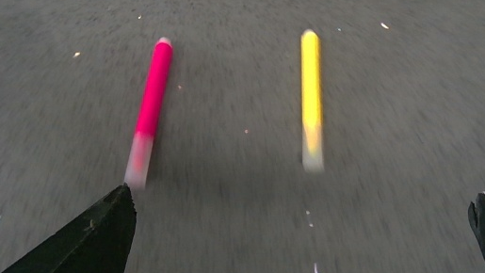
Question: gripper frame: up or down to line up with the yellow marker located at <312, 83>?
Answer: down

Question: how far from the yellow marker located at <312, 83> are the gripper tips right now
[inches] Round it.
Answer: 11

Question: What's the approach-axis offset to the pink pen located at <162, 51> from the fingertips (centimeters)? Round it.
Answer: 29

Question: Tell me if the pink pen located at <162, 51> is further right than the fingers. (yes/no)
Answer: no

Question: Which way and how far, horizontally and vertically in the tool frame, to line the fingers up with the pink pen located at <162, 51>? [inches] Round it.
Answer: left: 4, down: 3

